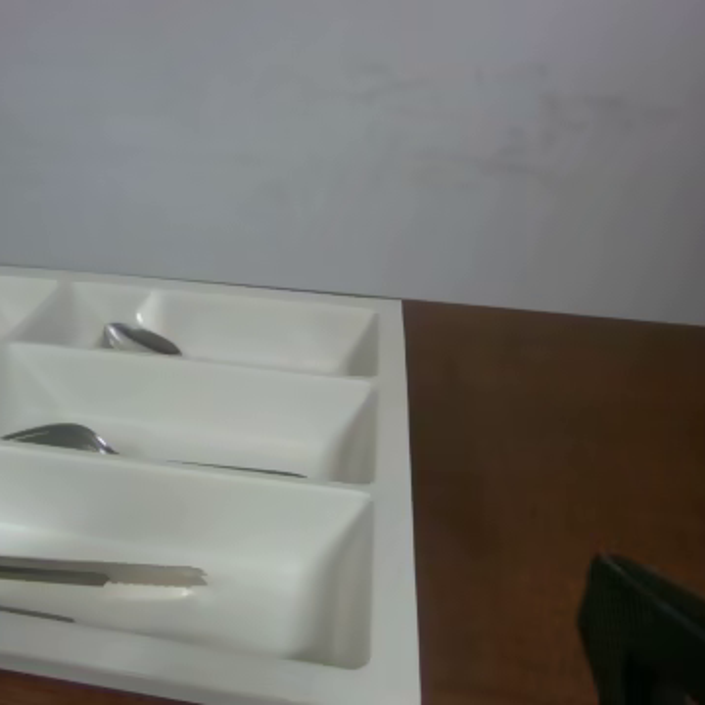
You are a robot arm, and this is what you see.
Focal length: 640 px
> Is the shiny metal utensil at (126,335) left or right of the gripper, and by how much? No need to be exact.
left by 12 centimetres
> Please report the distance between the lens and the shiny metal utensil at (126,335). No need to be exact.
50 centimetres
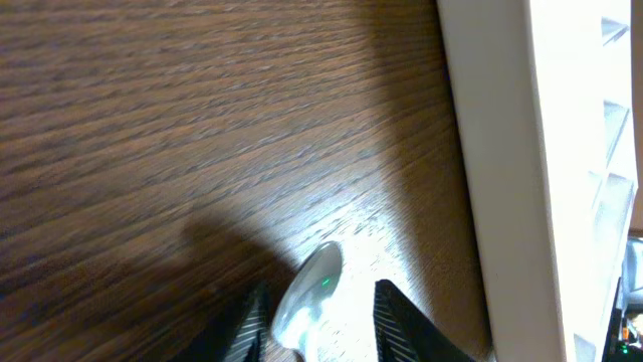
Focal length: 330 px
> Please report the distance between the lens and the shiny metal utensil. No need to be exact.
10 centimetres
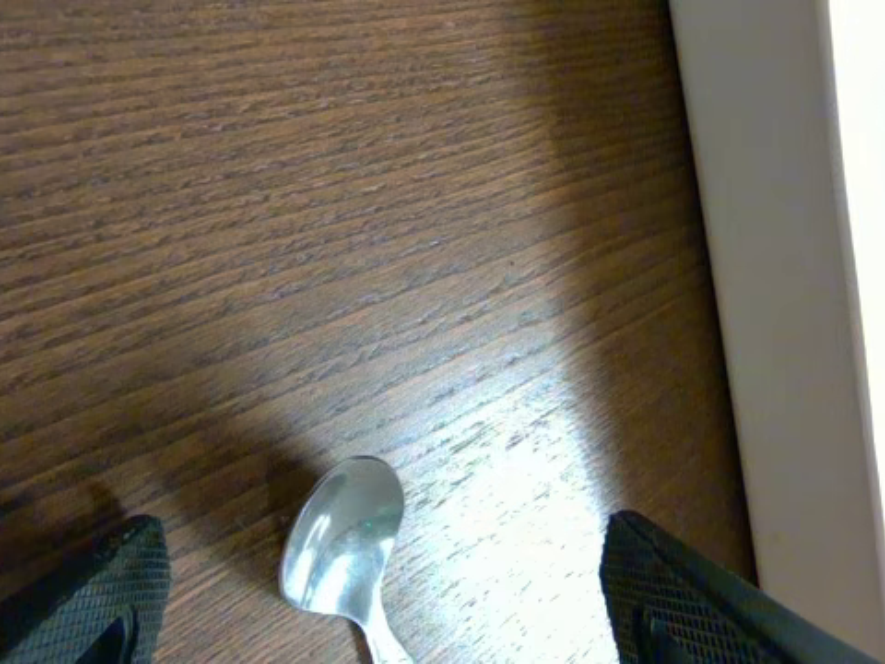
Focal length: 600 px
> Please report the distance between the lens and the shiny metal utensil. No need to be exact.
11 centimetres
